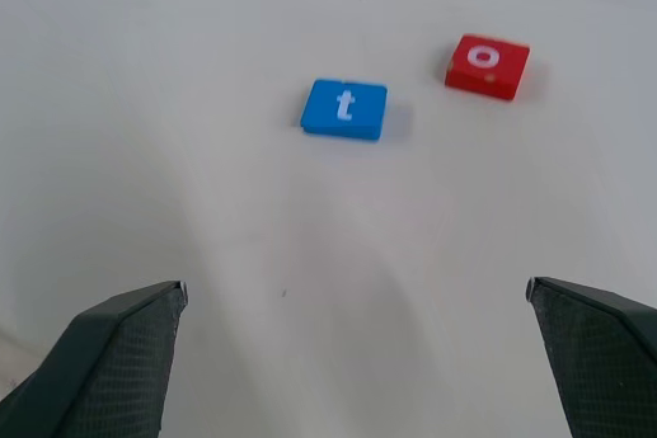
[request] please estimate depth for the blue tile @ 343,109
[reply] Its depth is about 20.7 centimeters.
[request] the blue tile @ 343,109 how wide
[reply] About 3.2 centimeters, judging by the image.
